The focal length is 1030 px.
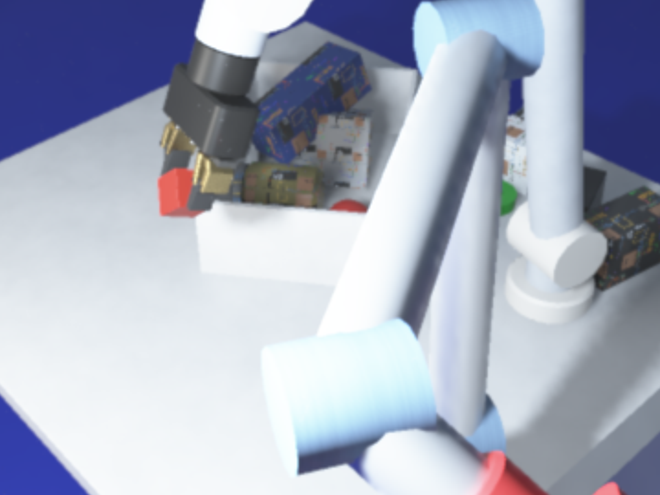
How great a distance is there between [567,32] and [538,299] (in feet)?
1.244

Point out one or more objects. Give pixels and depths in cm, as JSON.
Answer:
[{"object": "jar", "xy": [279, 186], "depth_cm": 143.5}, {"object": "box", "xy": [633, 235], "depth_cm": 135.4}]

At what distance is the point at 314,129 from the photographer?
1501 millimetres

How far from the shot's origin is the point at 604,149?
2.836 m

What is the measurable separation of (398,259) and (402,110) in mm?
1125

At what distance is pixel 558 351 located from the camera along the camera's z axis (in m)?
1.306

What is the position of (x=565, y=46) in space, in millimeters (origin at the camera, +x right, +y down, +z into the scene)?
(243, -209, 1087)

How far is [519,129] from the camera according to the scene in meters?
1.541

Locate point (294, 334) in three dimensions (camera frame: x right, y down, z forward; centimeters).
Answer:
(-4.6, 11.0, 132.5)

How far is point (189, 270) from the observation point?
1420 millimetres

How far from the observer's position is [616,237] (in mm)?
1340

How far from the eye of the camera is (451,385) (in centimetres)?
88.2

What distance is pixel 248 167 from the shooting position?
1456 mm
